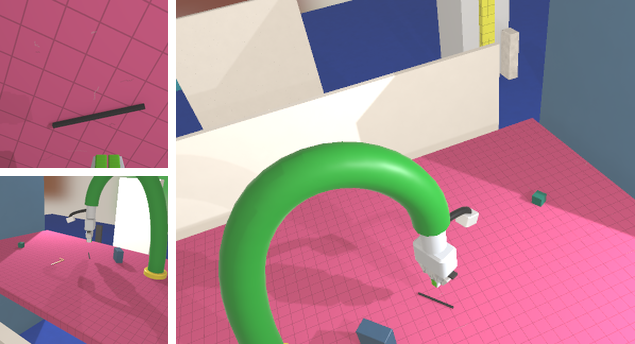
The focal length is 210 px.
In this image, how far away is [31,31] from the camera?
6.31 inches

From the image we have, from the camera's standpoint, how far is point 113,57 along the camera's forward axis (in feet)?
0.53

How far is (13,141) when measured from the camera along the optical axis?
0.20 metres

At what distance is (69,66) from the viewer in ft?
0.55

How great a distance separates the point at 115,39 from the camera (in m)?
0.15

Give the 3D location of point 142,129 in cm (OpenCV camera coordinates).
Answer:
(5.1, 4.0, 18.2)

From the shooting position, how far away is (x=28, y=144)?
20.2 centimetres

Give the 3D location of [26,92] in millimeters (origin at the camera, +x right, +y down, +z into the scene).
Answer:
(-46, 7, 181)

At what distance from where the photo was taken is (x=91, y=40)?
157 millimetres

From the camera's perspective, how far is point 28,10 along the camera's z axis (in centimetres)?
15.5

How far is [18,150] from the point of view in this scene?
206 millimetres
